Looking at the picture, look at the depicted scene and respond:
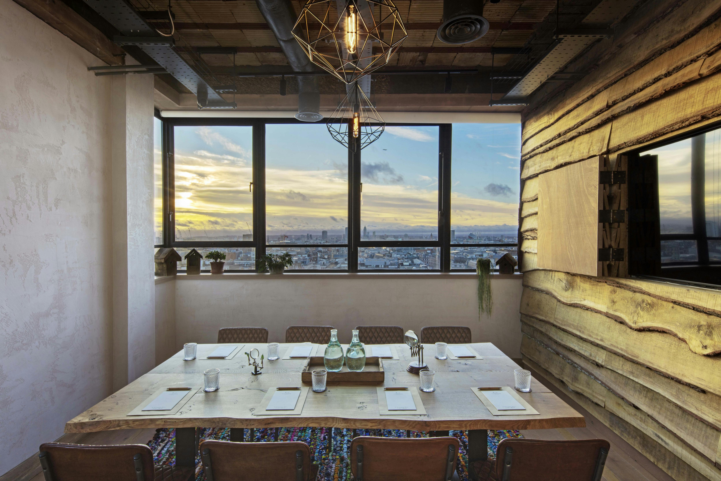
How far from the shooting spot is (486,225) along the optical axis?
5.12 metres

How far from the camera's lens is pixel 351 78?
7.34ft

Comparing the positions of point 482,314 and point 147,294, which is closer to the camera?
point 147,294

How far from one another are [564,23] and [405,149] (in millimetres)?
2245

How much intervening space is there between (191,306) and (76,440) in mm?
1892

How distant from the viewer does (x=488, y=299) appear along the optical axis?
190 inches

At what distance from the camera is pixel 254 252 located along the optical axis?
5.13 metres

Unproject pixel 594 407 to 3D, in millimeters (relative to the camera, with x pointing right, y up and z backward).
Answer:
(2000, -1424, -3262)

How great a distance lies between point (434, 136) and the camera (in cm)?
512

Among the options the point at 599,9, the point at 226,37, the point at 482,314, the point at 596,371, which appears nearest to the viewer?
the point at 599,9

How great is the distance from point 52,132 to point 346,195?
308 centimetres

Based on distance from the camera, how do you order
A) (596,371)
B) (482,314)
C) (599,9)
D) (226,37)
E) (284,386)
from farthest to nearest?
(482,314)
(226,37)
(596,371)
(599,9)
(284,386)

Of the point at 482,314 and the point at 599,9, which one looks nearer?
the point at 599,9

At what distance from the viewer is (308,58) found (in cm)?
362

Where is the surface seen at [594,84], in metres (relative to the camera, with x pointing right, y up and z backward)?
(2.02, 1.35, -3.29)

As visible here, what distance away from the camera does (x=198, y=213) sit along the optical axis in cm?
507

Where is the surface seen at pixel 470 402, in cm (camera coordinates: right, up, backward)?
(59, -87, -204)

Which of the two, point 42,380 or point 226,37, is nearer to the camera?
point 42,380

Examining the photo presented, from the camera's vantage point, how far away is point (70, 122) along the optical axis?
3090 mm

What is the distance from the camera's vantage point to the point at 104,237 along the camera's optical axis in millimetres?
3484

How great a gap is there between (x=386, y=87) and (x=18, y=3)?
338cm

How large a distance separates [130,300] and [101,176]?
1.17 meters

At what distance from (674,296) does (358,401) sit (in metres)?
2.11
